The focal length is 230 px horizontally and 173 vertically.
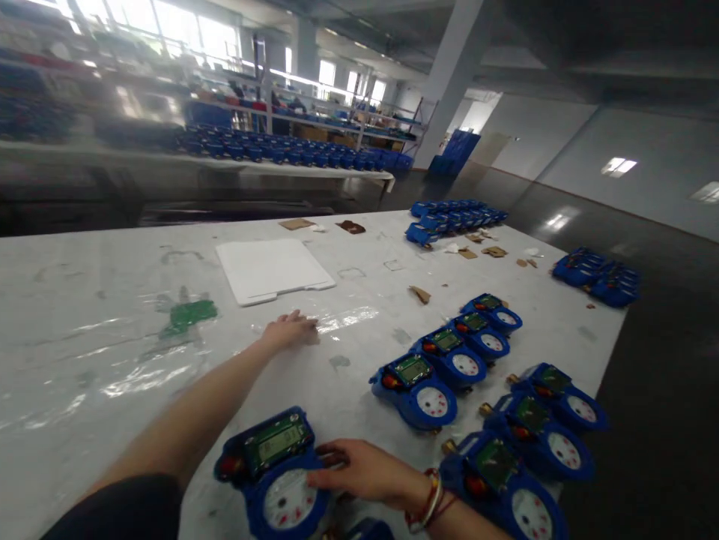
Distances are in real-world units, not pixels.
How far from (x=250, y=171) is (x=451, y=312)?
1.692 m

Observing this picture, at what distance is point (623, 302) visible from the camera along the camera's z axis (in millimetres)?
931

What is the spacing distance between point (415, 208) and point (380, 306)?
3.100 ft

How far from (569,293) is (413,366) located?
1.021m

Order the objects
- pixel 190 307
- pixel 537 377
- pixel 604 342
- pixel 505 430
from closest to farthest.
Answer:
pixel 505 430 < pixel 537 377 < pixel 190 307 < pixel 604 342

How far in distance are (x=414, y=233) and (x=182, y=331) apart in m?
0.884

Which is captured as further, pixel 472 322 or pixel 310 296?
pixel 310 296

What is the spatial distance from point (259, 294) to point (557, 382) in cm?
72.0

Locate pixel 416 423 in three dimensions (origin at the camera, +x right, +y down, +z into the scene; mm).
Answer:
(95, 336, 379)

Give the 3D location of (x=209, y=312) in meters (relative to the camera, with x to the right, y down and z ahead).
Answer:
(-0.345, 0.130, 0.571)

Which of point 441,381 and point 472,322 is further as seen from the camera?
point 472,322

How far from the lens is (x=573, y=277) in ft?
3.241

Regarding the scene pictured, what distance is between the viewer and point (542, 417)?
0.382m

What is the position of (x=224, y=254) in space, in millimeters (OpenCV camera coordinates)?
(-413, -65, 749)

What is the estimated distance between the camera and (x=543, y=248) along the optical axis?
135.6 centimetres

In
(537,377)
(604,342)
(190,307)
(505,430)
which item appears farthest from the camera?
(604,342)

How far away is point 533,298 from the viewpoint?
0.868m

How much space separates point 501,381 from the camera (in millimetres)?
540

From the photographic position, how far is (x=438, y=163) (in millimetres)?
7449

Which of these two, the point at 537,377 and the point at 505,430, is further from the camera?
the point at 537,377

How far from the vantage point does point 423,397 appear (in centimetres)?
39.0

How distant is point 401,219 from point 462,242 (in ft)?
1.239

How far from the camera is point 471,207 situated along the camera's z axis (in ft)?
4.755
